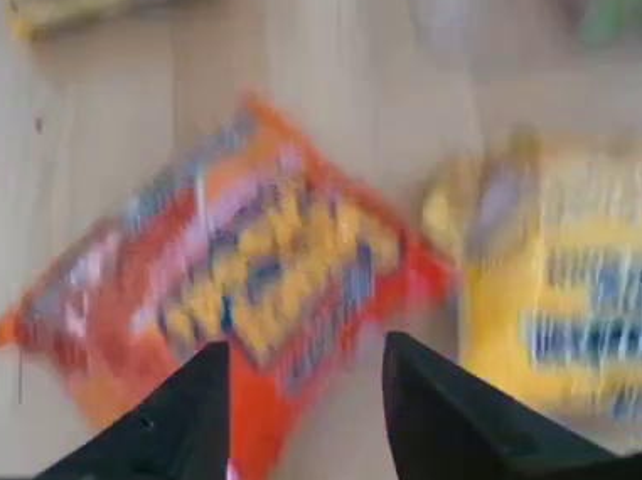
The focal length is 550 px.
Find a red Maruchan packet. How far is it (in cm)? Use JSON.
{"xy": [256, 256], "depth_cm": 18.1}
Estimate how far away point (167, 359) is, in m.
0.174
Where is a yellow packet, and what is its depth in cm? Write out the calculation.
Location: (609, 234)
Edges: (604, 138), (604, 415)
Apparent span = 415 − 138 = 277 px
Actual span ≈ 9.6 cm
Depth = focal length × actual span / apparent span = 550 × 9.6 / 277 = 19.1 cm
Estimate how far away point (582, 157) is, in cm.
19.1
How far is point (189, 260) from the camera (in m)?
0.184
